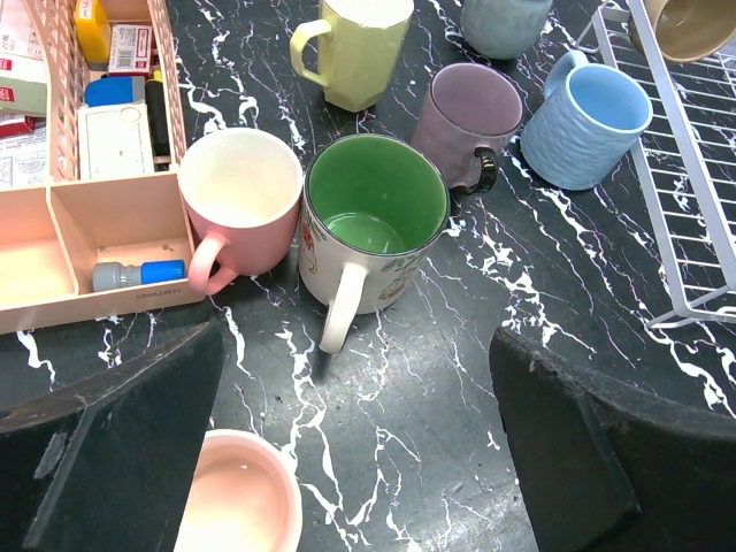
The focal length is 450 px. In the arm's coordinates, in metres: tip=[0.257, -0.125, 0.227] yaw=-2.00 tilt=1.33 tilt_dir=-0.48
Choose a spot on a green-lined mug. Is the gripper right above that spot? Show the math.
Green-lined mug: pixel (376, 200)
Spot straight below the gripper: (305, 429)
Error right in the image ≈ 0.049 m
Error up in the image ≈ 0.186 m
Image right, in the arm's axes = (cos(yaw), sin(yaw)) = (cos(-2.00), sin(-2.00)) = (-0.416, -0.909)
Image up, in the arm's axes = (-sin(yaw), cos(yaw)) = (0.909, -0.416)
Move = error right × image right + error up × image up = 0.049 × (-0.416, -0.909) + 0.186 × (0.909, -0.416) = (0.149, -0.122) m
Goal = tip + move = (0.257, -0.125) + (0.149, -0.122) = (0.406, -0.247) m
Distance to move = √(0.149² + (-0.122)²) = 0.193 m
Lined up (within 0.02 m)? 0.193 ≥ 0.02, so no
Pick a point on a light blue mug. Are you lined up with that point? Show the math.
Light blue mug: pixel (583, 131)
Spot straight below the gripper: (305, 429)
Error right in the image ≈ 0.240 m
Error up in the image ≈ 0.262 m
Image right, in the arm's axes = (cos(yaw), sin(yaw)) = (cos(-2.00), sin(-2.00)) = (-0.416, -0.909)
Image up, in the arm's axes = (-sin(yaw), cos(yaw)) = (0.909, -0.416)
Move = error right × image right + error up × image up = 0.240 × (-0.416, -0.909) + 0.262 × (0.909, -0.416) = (0.138, -0.327) m
Goal = tip + move = (0.257, -0.125) + (0.138, -0.327) = (0.395, -0.452) m
Distance to move = √(0.138² + (-0.327)²) = 0.355 m
Lined up (within 0.02 m)? 0.355 ≥ 0.02, so no
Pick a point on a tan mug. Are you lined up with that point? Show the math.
Tan mug: pixel (361, 33)
Spot straight below the gripper: (305, 429)
Error right in the image ≈ 0.022 m
Error up in the image ≈ 0.307 m
Image right, in the arm's axes = (cos(yaw), sin(yaw)) = (cos(-2.00), sin(-2.00)) = (-0.416, -0.909)
Image up, in the arm's axes = (-sin(yaw), cos(yaw)) = (0.909, -0.416)
Move = error right × image right + error up × image up = 0.022 × (-0.416, -0.909) + 0.307 × (0.909, -0.416) = (0.270, -0.148) m
Goal = tip + move = (0.257, -0.125) + (0.270, -0.148) = (0.527, -0.273) m
Distance to move = √(0.270² + (-0.148)²) = 0.308 m
Lined up (within 0.02 m)? 0.308 ≥ 0.02, so no
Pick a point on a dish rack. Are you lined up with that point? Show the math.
Dish rack: pixel (683, 155)
Spot straight below the gripper: (305, 429)
Error right in the image ≈ 0.314 m
Error up in the image ≈ 0.225 m
Image right, in the arm's axes = (cos(yaw), sin(yaw)) = (cos(-2.00), sin(-2.00)) = (-0.416, -0.909)
Image up, in the arm's axes = (-sin(yaw), cos(yaw)) = (0.909, -0.416)
Move = error right × image right + error up × image up = 0.314 × (-0.416, -0.909) + 0.225 × (0.909, -0.416) = (0.074, -0.379) m
Goal = tip + move = (0.257, -0.125) + (0.074, -0.379) = (0.331, -0.504) m
Distance to move = √(0.074² + (-0.379)²) = 0.386 m
Lined up (within 0.02 m)? 0.386 ≥ 0.02, so no
